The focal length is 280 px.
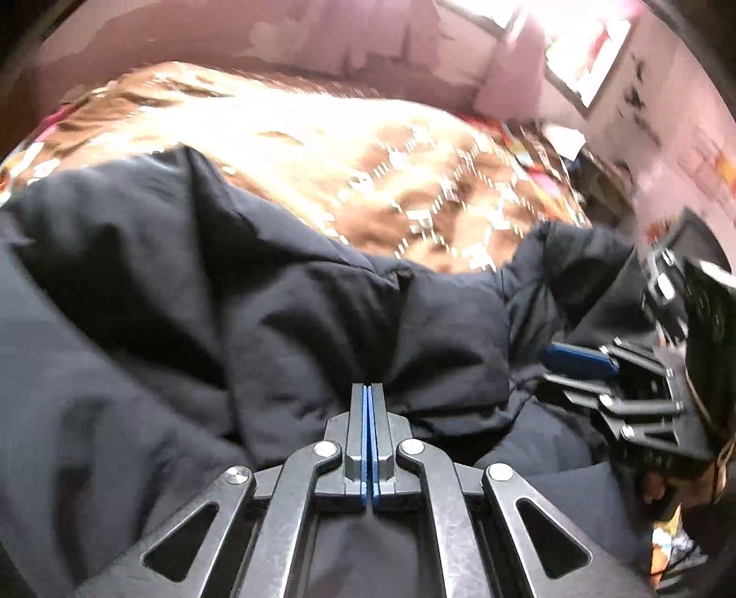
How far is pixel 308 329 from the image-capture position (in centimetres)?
11.2

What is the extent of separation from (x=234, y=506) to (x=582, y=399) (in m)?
0.19

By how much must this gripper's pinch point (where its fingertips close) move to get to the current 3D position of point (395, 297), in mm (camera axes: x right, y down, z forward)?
(16, -45, 2)

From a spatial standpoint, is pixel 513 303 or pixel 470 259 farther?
pixel 470 259

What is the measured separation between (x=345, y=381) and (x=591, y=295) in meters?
0.23

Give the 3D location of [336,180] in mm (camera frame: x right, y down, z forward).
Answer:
(-26, -137, 255)

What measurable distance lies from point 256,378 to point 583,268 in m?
0.26

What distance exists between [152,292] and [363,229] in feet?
0.64

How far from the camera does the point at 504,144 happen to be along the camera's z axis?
839mm

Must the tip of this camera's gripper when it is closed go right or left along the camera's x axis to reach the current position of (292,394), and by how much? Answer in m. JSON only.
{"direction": "left", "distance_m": 0.027}

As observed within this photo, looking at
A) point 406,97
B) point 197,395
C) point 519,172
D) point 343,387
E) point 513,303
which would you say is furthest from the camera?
point 406,97

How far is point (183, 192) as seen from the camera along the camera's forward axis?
103mm

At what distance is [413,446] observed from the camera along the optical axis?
7.9 cm

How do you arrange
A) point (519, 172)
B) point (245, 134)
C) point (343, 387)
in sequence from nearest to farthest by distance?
point (343, 387)
point (245, 134)
point (519, 172)

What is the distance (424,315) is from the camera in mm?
133

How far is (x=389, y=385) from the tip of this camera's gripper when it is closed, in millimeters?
13

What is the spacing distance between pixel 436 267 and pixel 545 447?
7.15 inches

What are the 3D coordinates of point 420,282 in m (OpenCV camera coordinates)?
(0.029, -0.018, 0.138)

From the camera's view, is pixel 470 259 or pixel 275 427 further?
pixel 470 259

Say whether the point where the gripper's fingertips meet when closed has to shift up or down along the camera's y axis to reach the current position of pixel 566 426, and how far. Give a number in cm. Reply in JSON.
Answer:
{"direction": "down", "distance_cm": 2.9}

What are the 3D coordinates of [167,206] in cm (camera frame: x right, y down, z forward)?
(-8.6, -5.0, 9.5)

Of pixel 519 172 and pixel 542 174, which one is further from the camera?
pixel 542 174

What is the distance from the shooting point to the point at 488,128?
0.84 metres

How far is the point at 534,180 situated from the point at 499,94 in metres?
0.45

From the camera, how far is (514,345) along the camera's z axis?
0.19m

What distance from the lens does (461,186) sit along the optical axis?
31.4 cm

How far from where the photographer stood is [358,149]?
0.932 ft
